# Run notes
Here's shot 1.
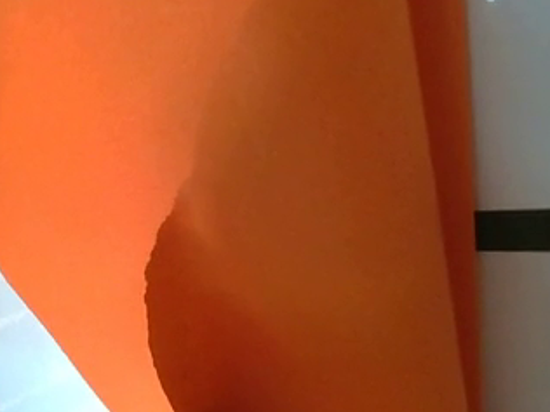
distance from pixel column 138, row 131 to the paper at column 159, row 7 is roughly 1.7 cm
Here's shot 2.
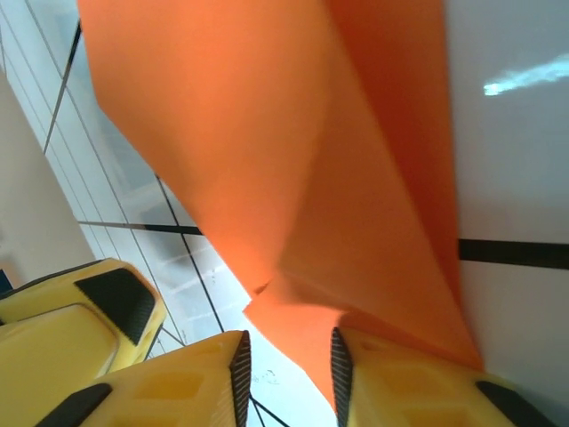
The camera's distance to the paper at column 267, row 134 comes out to 8.1 cm.
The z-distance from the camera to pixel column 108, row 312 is 11.0 cm.
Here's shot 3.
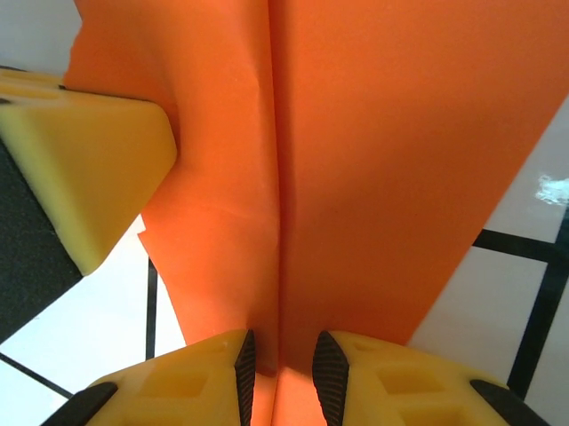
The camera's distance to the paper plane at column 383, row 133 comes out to 7.3 cm.
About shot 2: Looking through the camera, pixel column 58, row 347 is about 8.4 cm away.
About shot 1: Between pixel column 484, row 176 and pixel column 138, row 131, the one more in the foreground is pixel column 484, row 176.
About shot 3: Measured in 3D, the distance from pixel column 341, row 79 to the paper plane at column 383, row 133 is 1.4 cm.
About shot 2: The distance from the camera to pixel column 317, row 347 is 10.5 cm.
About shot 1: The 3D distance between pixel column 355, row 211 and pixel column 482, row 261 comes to 1.3 cm.
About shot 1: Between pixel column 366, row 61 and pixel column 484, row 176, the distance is 1.5 cm.
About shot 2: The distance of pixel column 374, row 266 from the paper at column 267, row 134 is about 3.8 cm.
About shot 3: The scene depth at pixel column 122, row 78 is 8.8 cm.
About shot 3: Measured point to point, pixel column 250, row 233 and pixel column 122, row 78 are 5.1 cm apart.
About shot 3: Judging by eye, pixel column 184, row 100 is 8.5 cm from the camera.
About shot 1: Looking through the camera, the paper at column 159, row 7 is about 7.7 cm away.
